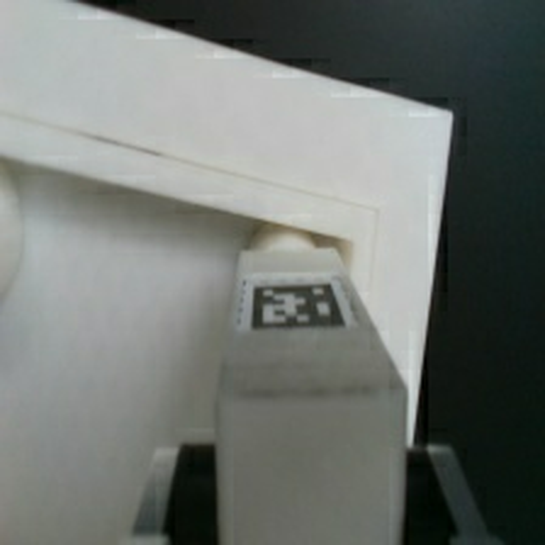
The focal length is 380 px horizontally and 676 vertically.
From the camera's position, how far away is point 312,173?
0.429ft

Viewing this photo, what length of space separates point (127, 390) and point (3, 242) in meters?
0.054

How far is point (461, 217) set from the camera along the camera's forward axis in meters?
0.156

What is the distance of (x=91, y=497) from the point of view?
0.162 m

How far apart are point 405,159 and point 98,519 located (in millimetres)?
149

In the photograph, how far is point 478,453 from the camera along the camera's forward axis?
0.556ft

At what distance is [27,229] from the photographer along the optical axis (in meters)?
0.147

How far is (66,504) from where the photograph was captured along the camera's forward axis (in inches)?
6.39

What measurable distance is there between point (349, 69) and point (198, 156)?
60mm

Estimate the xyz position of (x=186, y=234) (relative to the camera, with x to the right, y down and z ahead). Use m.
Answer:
(-0.035, -0.007, 0.150)

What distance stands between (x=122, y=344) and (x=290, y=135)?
8.3 cm

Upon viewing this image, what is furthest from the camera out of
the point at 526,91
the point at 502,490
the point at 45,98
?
the point at 502,490

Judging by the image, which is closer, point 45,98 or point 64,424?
point 45,98

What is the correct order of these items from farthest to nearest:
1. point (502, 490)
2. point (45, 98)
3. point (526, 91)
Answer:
1. point (502, 490)
2. point (526, 91)
3. point (45, 98)

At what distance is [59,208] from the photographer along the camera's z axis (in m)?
0.147

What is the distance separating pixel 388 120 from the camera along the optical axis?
13.4cm

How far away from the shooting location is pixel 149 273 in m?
0.152

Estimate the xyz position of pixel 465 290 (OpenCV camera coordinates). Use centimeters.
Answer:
(7.8, 0.5, 16.0)

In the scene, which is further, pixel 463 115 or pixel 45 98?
pixel 463 115

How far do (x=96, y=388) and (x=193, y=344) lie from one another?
0.041 meters

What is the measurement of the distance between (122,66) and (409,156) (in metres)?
0.099

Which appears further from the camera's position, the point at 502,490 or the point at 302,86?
the point at 502,490

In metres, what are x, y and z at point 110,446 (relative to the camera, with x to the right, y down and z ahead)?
(-0.069, 0.042, 0.160)
